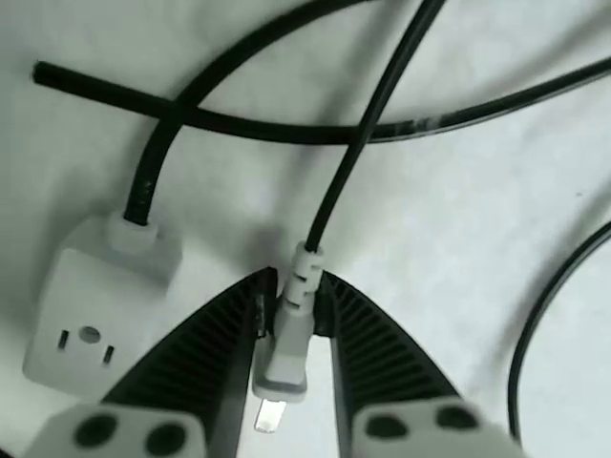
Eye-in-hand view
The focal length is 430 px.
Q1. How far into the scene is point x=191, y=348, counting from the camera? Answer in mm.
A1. about 97mm

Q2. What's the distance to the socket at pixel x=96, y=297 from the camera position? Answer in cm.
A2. about 11cm

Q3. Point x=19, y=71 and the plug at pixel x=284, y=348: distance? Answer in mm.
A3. about 93mm

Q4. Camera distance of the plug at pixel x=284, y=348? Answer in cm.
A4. about 11cm

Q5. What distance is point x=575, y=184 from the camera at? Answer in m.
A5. about 0.11m

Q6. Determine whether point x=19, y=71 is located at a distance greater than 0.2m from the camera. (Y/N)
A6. N

